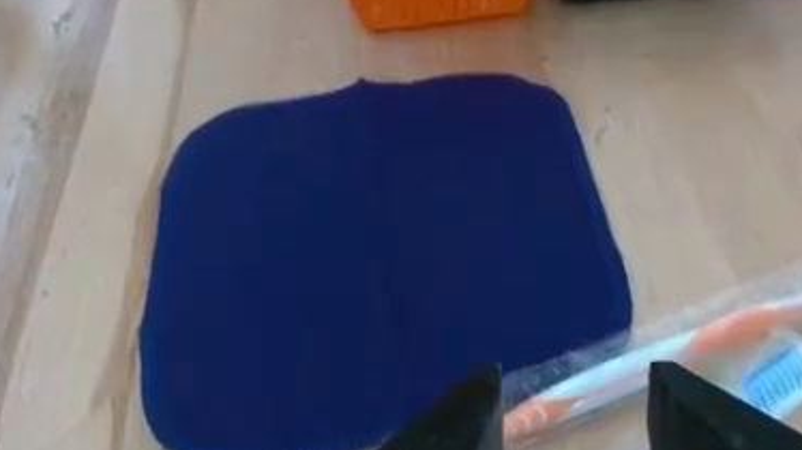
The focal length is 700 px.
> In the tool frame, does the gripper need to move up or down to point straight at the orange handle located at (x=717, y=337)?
down
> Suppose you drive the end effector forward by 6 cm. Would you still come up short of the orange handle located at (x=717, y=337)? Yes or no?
yes
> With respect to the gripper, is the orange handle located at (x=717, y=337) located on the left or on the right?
right
